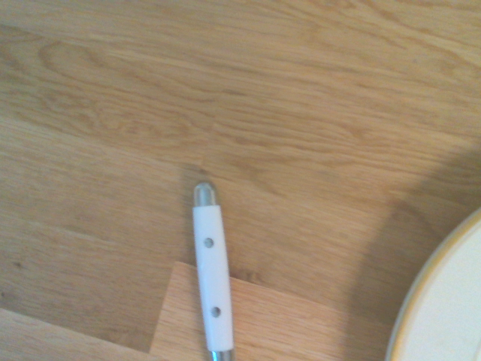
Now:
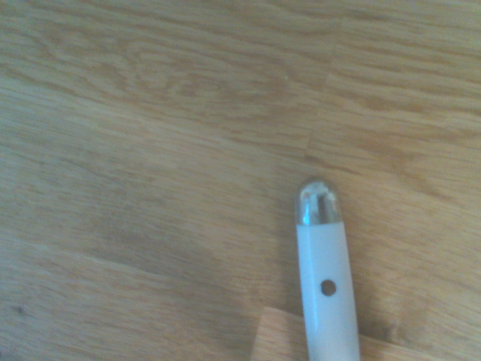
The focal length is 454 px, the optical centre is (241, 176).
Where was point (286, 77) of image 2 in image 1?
[190, 124]
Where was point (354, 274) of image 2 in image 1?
[228, 240]
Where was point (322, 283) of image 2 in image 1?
[205, 240]
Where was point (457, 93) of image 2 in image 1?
[286, 135]
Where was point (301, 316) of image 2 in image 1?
[196, 266]
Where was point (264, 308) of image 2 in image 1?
[174, 262]
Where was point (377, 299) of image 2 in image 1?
[242, 255]
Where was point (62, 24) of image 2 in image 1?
[56, 90]
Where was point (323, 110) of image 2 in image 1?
[211, 143]
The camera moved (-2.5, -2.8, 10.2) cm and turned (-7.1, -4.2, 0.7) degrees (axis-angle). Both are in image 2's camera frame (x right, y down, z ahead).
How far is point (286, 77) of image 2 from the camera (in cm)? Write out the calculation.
Same point in image 1: (190, 124)
Lens distortion: small
Corrected for the turn = (190, 124) rotated by (7.1, 4.2, -0.7) degrees = (222, 67)
Shift in x = 222 − 286 = -64 px
Pixels from centre = 222 − 241 = -19 px
Depth = (focal length × move right − pixels from centre × move ahead) ÷ shift = (454 × (-2.5) − (-19) × 10.2) ÷ (-64) = (-1135 − (-193.8)) ÷ (-64) = -941.2 ÷ (-64) = 14.7 cm
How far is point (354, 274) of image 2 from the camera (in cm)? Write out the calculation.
Same point in image 1: (228, 240)
Lens distortion: small
Corrected for the turn = (228, 240) rotated by (7.1, 4.2, -0.7) degrees = (262, 183)
Shift in x = 262 − 354 = -92 px
Pixels from centre = 262 − 241 = 21 px
Depth = (focal length × move right − pixels from centre × move ahead) ÷ shift = (454 × (-2.5) − 21 × 10.2) ÷ (-92) = (-1135 − 214.2) ÷ (-92) = -1349.2 ÷ (-92) = 14.7 cm
